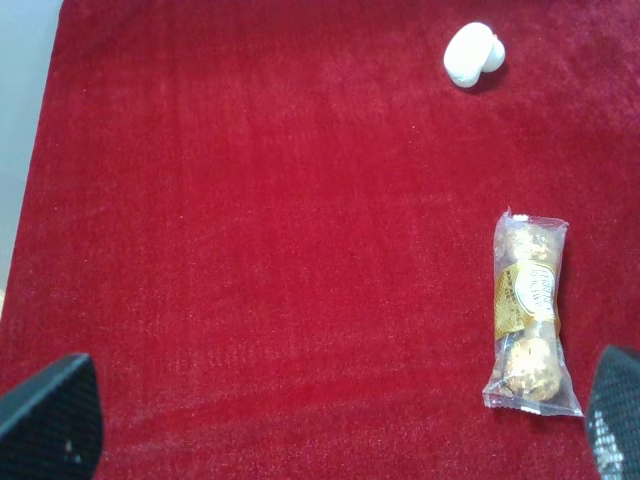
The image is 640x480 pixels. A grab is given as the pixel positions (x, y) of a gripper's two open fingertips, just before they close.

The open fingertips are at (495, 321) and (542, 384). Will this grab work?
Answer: No

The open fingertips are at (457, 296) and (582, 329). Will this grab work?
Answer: Yes

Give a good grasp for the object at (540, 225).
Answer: [[472, 298], [565, 325]]

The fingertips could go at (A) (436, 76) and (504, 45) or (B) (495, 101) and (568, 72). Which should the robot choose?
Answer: A

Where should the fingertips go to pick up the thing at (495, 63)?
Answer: [[445, 45], [497, 79]]

